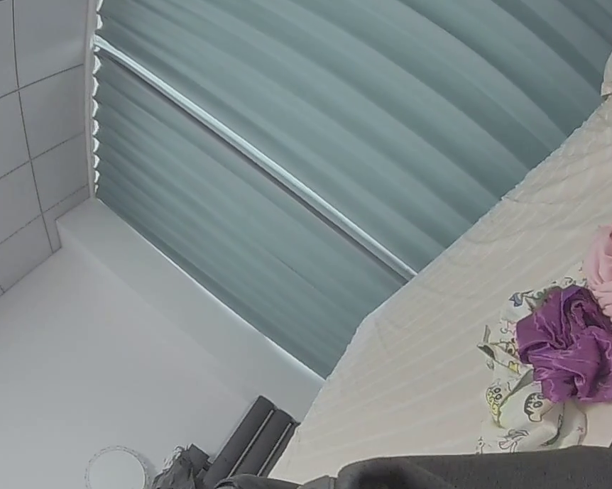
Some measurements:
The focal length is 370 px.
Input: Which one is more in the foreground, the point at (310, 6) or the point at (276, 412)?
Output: the point at (310, 6)
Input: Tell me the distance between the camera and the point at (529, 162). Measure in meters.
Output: 1.37 meters
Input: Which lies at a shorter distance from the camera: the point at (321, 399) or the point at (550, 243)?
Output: the point at (550, 243)
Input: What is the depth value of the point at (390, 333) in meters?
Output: 1.30 meters
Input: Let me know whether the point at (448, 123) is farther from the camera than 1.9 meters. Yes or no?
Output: no
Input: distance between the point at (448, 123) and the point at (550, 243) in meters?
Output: 0.95 meters
